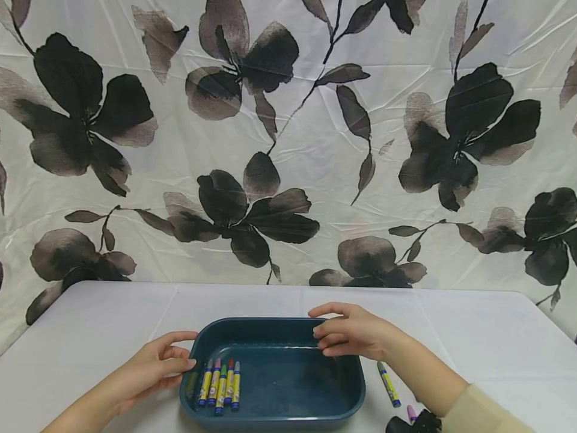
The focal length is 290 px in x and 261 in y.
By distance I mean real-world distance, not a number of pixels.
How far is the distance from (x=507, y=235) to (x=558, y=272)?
5.40 inches

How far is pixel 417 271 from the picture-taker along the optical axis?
63.5 cm

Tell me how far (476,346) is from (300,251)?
1.209 feet

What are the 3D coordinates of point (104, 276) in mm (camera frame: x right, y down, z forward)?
(-398, 143, 645)

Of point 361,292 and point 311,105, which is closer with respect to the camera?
point 311,105

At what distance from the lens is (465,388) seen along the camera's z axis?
0.296m

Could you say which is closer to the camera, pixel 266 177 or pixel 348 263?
pixel 266 177

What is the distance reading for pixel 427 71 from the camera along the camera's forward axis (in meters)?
0.425

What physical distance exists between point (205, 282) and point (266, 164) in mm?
327

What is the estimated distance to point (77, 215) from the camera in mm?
576

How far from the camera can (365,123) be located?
0.463m

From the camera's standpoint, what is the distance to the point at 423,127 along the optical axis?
1.545 feet

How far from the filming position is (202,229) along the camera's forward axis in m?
0.574

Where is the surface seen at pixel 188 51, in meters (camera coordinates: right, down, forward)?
(-0.138, -0.255, 0.410)

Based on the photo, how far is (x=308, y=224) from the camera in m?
0.566

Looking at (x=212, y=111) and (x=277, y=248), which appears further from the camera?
(x=277, y=248)

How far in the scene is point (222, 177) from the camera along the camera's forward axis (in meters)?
0.515

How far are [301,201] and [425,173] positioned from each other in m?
0.228

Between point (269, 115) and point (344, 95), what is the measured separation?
0.119m

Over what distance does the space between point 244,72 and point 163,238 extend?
0.373m

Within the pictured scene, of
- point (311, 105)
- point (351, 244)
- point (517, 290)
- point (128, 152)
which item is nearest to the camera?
point (311, 105)

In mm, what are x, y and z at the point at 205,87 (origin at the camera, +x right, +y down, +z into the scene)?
(-123, -211, 433)

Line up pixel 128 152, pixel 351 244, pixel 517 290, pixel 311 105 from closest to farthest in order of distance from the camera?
pixel 311 105 < pixel 128 152 < pixel 351 244 < pixel 517 290
